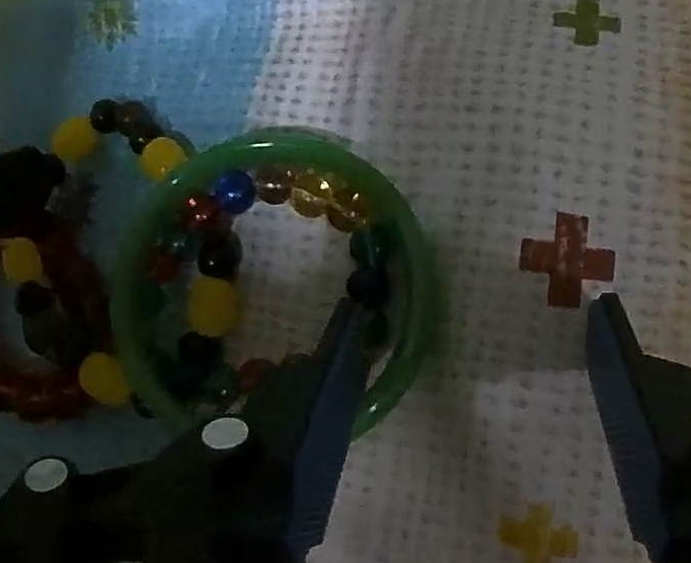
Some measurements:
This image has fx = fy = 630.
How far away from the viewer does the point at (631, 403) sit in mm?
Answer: Approximately 83 millimetres
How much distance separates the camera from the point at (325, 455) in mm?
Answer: Approximately 88 millimetres
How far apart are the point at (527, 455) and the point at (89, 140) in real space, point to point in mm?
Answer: Approximately 141 millimetres
